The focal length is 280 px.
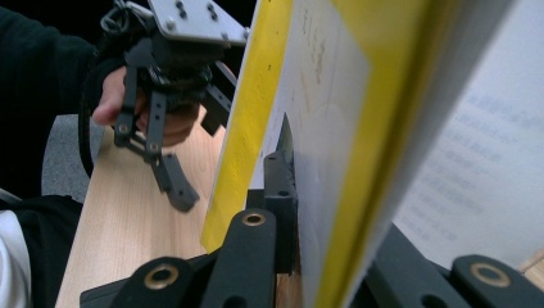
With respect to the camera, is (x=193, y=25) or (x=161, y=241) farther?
(x=161, y=241)

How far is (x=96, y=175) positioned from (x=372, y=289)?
34.6cm

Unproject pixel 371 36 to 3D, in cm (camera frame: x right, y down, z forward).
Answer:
(1.8, -2.1, 4.9)

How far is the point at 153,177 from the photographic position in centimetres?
33.3

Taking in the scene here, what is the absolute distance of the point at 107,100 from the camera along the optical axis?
0.22 meters

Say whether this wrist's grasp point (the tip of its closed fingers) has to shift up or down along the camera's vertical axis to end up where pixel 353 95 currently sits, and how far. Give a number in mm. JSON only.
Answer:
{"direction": "up", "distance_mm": 18}

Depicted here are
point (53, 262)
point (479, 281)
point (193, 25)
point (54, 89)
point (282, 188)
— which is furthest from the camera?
point (54, 89)

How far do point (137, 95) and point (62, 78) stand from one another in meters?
0.15

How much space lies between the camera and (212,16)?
0.683ft

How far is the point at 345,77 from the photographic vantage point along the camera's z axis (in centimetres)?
5.7

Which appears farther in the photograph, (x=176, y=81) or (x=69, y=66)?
(x=69, y=66)

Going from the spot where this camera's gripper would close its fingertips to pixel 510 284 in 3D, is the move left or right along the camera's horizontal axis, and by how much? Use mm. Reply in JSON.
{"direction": "right", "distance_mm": 37}

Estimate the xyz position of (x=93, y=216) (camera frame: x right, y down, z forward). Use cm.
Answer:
(-17.7, 6.2, 27.5)

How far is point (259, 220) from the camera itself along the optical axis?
0.227 ft

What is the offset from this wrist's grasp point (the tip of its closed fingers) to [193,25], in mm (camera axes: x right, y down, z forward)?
(-64, -97, 83)

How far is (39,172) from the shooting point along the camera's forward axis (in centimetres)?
46.7

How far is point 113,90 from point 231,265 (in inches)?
8.64

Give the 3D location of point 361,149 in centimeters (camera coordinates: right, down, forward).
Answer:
(1.6, -0.1, 5.0)

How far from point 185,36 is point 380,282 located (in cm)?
19.0

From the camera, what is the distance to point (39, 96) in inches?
12.18

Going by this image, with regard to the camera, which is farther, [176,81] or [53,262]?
[53,262]

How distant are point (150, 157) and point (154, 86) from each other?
2.27 inches

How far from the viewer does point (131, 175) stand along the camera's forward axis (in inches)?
13.00

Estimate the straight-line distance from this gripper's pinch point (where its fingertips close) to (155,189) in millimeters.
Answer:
253

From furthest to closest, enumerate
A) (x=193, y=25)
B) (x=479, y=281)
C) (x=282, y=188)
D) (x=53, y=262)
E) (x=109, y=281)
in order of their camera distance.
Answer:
(x=53, y=262) → (x=109, y=281) → (x=193, y=25) → (x=282, y=188) → (x=479, y=281)

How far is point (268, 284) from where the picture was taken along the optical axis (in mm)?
51

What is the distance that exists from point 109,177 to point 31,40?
16.2 cm
